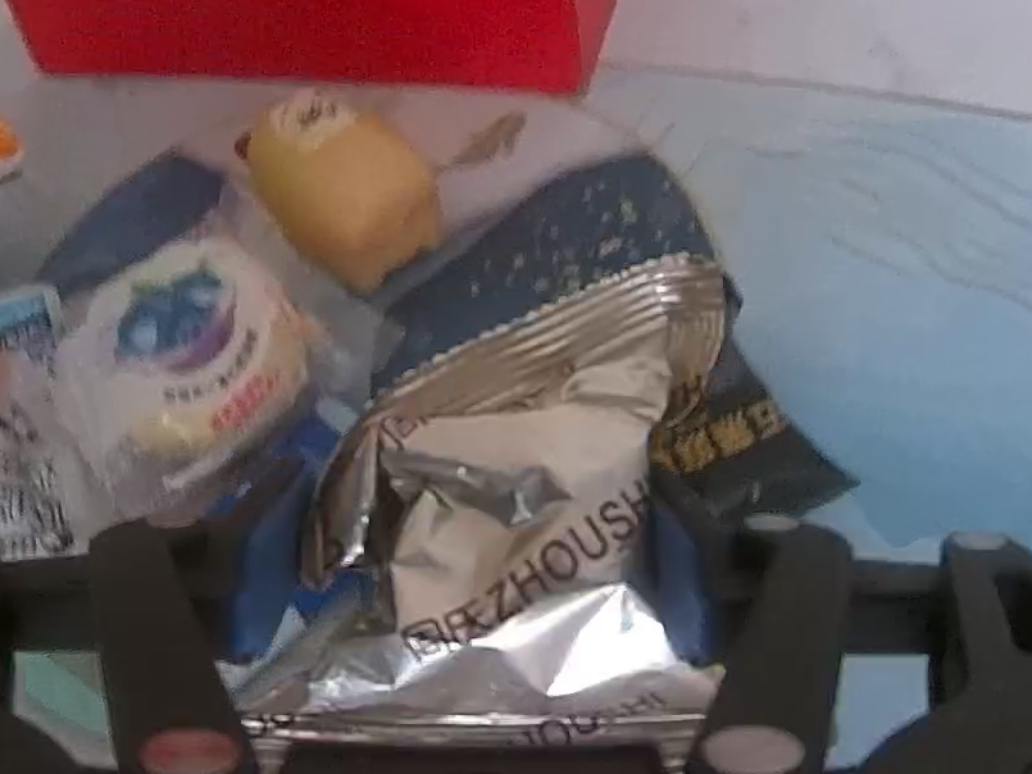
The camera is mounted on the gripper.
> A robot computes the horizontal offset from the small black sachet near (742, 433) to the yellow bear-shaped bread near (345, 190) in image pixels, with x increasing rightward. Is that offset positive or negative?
Negative
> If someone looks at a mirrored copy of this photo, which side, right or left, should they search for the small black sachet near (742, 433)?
Left
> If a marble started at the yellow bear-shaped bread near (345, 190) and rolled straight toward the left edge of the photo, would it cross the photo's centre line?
No
